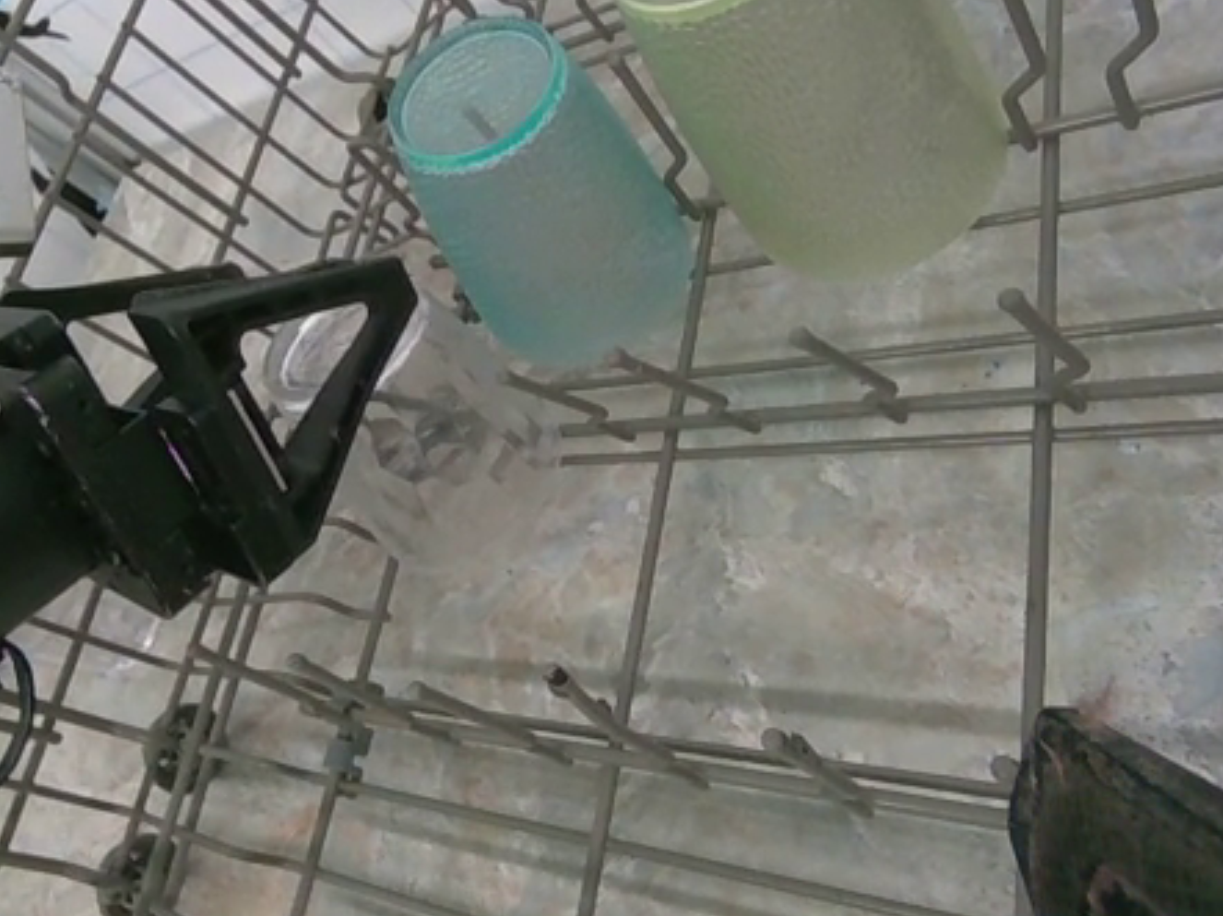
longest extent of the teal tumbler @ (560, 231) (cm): 11.2
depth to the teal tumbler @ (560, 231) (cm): 31.3
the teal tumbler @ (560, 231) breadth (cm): 6.4
